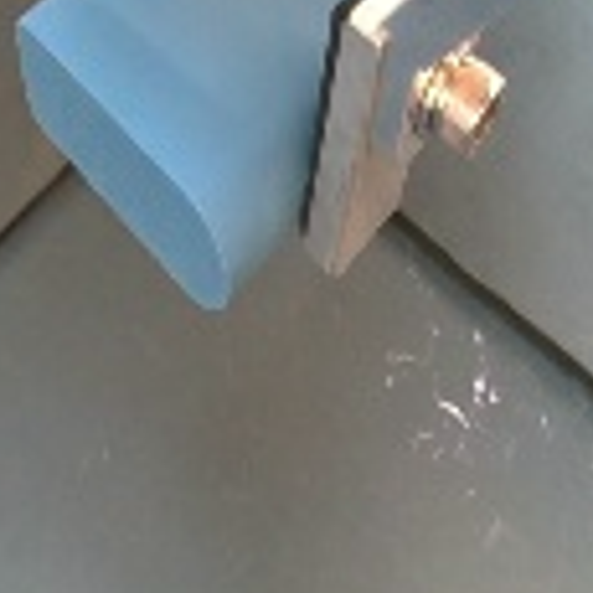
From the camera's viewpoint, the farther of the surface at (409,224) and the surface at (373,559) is the surface at (409,224).
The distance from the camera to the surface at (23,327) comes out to 12.6 inches.
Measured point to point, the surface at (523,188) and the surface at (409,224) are 1.9 inches apart.
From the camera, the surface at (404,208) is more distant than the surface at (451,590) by 2.3 inches.
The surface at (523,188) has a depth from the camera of 13.4 inches.
